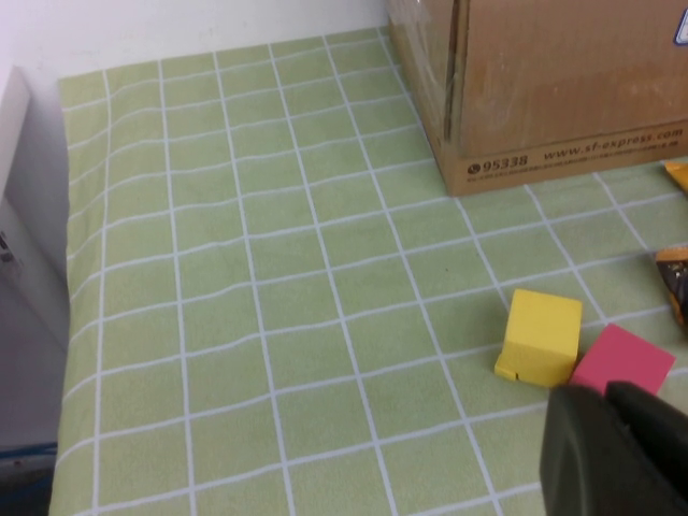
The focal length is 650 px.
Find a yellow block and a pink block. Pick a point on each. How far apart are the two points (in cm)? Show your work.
Yellow block: pixel (539, 355), depth ~ 34.7 cm
Pink block: pixel (619, 355), depth ~ 33.3 cm
Offset across the image ~ 3.6 cm
Depth offset = 34.7 - 33.3 = 1.4 cm
Total distance = sqrt(offset across the image**2 + depth offset**2) = sqrt(3.6**2 + 1.4**2) = 3.9 cm
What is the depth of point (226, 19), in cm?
59.0
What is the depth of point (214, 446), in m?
0.359
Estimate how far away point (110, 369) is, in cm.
39.6
